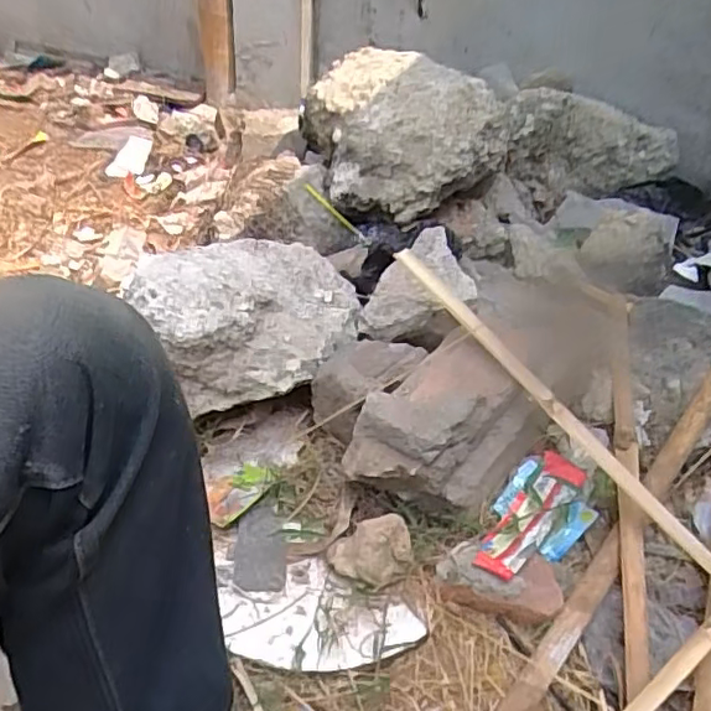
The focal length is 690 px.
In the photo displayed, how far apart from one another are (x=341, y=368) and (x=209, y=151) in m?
0.828

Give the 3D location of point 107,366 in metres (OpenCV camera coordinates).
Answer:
(-0.127, 0.005, 0.354)

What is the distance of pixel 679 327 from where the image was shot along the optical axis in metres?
1.040

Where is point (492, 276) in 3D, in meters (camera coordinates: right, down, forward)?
(0.233, -0.134, 1.175)

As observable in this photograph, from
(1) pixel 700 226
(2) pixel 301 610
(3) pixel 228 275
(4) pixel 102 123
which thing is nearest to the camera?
(2) pixel 301 610

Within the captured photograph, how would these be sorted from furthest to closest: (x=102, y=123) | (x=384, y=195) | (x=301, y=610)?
1. (x=102, y=123)
2. (x=384, y=195)
3. (x=301, y=610)

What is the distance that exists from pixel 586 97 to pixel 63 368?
124.4 cm

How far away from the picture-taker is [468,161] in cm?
111.5

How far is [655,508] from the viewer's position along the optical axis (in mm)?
754

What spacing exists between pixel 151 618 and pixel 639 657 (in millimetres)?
517

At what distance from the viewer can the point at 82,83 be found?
5.509ft

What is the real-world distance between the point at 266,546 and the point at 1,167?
1.053 metres

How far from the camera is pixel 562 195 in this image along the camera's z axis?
1.315 meters

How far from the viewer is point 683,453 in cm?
85.7

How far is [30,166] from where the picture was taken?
1424 mm

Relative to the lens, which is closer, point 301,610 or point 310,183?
point 301,610

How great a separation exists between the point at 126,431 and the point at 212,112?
135.5cm

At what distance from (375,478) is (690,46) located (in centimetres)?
100.0

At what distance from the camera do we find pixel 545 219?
132.4cm

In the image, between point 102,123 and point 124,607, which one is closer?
point 124,607

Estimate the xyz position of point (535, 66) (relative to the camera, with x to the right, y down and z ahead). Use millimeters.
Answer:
(343, -550, 1316)

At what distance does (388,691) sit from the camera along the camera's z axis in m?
0.710

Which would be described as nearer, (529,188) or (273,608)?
(273,608)
